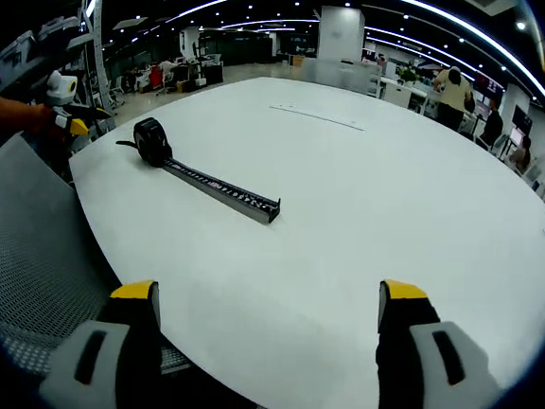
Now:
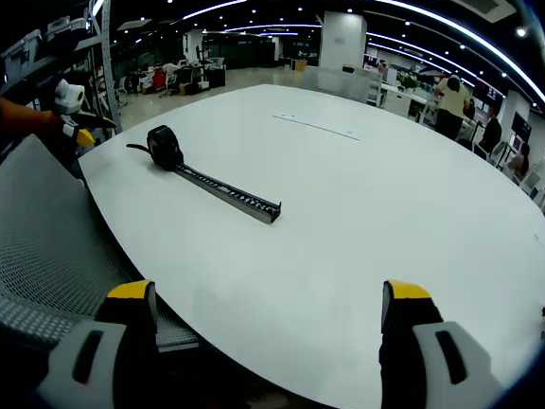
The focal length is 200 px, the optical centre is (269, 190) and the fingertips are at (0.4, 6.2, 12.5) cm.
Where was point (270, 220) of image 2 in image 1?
[268, 219]
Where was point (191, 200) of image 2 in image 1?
[181, 198]
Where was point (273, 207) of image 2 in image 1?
[271, 205]
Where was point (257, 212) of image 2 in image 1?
[253, 210]
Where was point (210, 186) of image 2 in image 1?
[200, 183]
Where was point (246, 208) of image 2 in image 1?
[240, 206]
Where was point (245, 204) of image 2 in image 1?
[239, 202]
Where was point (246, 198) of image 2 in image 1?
[240, 195]
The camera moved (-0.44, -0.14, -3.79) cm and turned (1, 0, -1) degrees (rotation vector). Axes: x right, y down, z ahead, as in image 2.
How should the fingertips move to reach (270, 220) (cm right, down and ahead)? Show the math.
In image 1: (268, 219)
Lens distortion: small
With the camera's turn undone = (268, 219) rotated by (-1, 0, 1) degrees = (267, 223)
Parallax in x = 267 - 270 = -3 px, too small to triangulate
Depth by eye: about 27.9 cm
Right of the camera = (x - centre x) * depth / focal length = (270 - 269) * 27.9 / 200 = 0.1 cm
Down from the camera = (y - centre y) * depth / focal length = (220 - 190) * 27.9 / 200 = 4.2 cm
From the fingertips = (right, down, depth) - fingertips = (0.1, 4.2, 27.9) - (0.4, 6.2, 12.5) = (-0.3, -2.0, 15.4) cm
Between the fingers? no
